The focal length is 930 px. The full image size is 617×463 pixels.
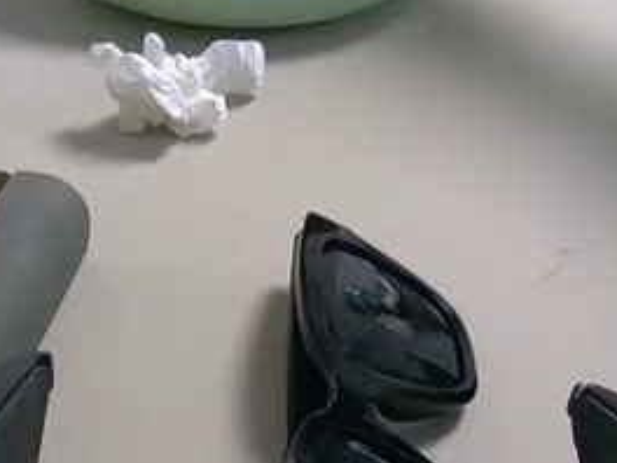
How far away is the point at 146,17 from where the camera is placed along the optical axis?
42.5cm

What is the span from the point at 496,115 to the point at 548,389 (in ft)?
0.51

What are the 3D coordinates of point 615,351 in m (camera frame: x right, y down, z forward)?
(0.086, 0.034, 0.264)

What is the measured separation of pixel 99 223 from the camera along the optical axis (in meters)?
0.29

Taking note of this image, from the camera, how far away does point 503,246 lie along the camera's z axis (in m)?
0.30

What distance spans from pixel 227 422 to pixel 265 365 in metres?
0.02

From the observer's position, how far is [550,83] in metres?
0.41

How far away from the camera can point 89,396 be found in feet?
0.75

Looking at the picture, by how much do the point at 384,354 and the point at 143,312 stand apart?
0.07m

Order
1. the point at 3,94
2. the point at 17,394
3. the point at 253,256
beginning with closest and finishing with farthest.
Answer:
the point at 17,394, the point at 253,256, the point at 3,94

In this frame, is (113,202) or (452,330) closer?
(452,330)

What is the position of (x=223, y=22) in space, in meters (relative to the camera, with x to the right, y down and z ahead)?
(-0.038, -0.089, 0.409)

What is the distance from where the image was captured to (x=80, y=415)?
0.22 meters

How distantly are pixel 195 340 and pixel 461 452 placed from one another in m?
0.08

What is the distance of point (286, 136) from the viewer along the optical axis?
1.148 feet

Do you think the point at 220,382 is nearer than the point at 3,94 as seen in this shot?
Yes

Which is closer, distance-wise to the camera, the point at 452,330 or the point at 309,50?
the point at 452,330

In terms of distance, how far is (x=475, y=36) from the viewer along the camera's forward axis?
1.435ft

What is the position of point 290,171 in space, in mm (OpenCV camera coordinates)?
(-7, -20, 330)

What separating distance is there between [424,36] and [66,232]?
0.748 ft

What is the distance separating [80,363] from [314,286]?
0.07m

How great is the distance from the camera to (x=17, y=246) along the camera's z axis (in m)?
0.24

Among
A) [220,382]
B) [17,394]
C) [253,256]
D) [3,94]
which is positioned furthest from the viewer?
[3,94]
